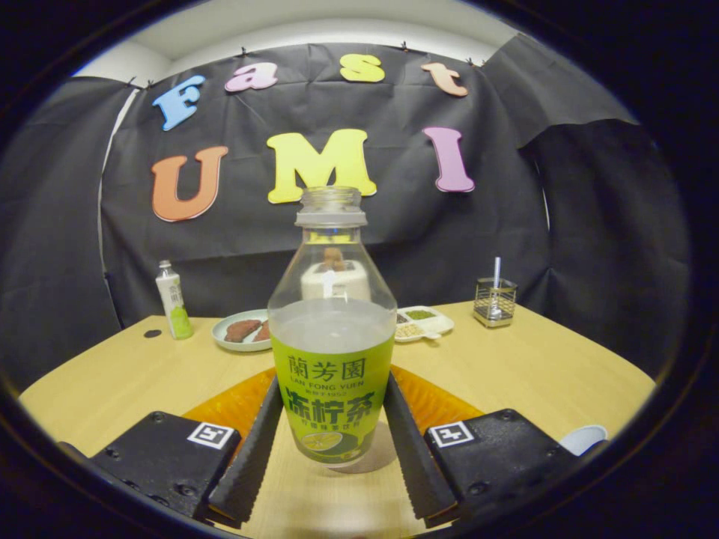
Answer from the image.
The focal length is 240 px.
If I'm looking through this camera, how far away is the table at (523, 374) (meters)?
About 0.251 m
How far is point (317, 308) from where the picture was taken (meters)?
About 0.098 m
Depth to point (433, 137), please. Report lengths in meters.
About 0.692 m
